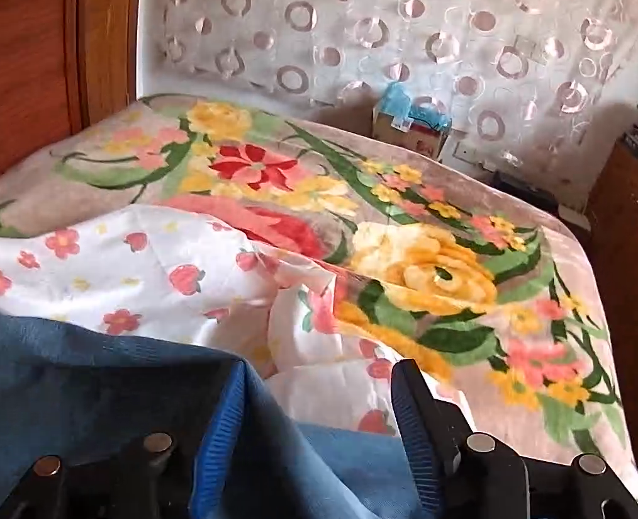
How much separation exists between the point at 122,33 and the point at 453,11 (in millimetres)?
1515

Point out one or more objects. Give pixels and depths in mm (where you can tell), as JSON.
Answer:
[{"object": "floral blanket", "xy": [423, 276], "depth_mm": 758}, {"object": "white strawberry-print sheet", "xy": [83, 264]}, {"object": "bed", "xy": [561, 409], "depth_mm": 519}]

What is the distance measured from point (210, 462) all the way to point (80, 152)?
96.3 centimetres

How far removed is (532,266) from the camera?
0.861 m

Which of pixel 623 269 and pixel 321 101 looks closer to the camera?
pixel 623 269

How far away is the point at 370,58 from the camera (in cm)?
157.7

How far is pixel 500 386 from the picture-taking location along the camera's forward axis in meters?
0.547

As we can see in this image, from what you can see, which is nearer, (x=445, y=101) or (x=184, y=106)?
(x=184, y=106)

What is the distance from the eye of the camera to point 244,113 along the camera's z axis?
1.150 m

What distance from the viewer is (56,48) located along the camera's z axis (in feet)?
2.458

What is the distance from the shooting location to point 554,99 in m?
1.428

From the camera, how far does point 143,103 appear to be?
1080mm

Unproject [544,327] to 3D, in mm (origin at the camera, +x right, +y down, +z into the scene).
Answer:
(451, 133, 686)

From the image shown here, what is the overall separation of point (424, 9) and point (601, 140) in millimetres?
1032

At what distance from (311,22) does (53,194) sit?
4.435ft

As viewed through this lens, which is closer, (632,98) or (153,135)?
(153,135)

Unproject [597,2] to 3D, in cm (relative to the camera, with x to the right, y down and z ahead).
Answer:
(118.8, -111.4, 108.5)

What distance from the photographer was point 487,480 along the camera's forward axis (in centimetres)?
6.3
